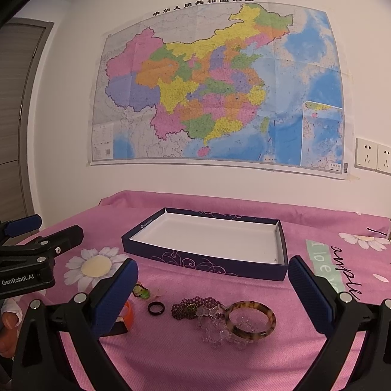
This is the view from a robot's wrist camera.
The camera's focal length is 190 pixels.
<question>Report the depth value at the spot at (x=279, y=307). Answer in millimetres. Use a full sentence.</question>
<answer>The distance between the lens and the spot at (x=279, y=307) is 190 millimetres.</answer>
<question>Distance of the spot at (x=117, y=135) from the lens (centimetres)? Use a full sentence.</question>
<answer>The spot at (x=117, y=135) has a depth from the camera of 62.2 centimetres.</answer>
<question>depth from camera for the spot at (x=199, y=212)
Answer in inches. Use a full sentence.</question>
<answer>Along the camera's viewing axis, the spot at (x=199, y=212) is 18.2 inches out.</answer>
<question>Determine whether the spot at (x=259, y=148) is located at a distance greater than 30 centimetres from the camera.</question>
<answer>Yes</answer>
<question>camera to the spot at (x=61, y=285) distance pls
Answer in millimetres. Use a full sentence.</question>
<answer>The camera is separated from the spot at (x=61, y=285) by 215 millimetres.</answer>
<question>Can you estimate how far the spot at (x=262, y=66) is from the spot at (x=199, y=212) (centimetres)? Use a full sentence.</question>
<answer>The spot at (x=199, y=212) and the spot at (x=262, y=66) sit about 45.4 centimetres from each other.</answer>
